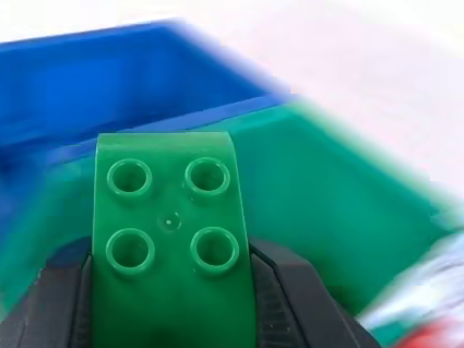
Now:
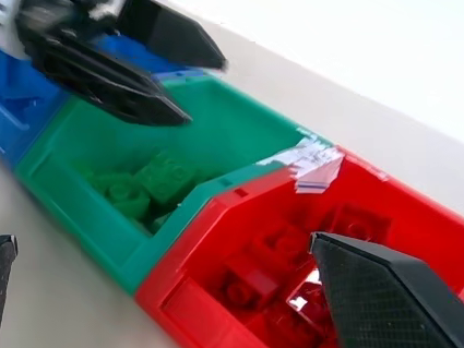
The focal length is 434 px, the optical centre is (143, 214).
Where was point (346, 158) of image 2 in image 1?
out of view
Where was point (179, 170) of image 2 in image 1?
hidden
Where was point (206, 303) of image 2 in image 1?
out of view
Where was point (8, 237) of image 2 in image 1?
on the gripper
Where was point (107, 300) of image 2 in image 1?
out of view
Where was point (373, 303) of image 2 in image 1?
on the gripper
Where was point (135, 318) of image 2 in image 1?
out of view
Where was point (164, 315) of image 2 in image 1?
out of view
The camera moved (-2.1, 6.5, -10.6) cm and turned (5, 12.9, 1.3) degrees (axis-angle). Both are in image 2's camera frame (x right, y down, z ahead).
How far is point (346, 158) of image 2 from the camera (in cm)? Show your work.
In image 1: out of view, so can't triangulate
Depth ≈ 28.7 cm
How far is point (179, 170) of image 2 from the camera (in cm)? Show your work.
In image 1: hidden, so can't triangulate
Depth ≈ 31.9 cm
